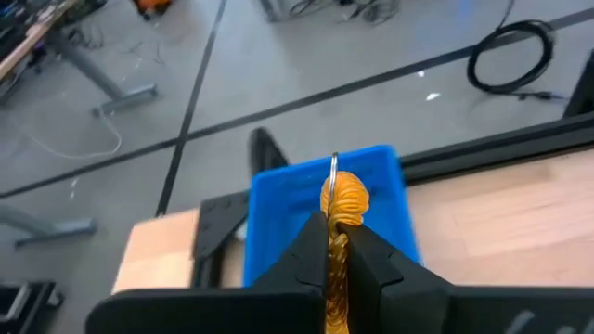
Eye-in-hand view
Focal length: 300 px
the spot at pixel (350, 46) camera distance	178 cm
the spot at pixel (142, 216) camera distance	160 cm
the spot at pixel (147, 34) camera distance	317 cm
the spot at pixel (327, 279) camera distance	6 cm
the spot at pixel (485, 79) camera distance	128 cm
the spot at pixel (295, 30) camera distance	212 cm
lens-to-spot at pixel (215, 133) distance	178 cm
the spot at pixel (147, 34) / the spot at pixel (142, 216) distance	243 cm
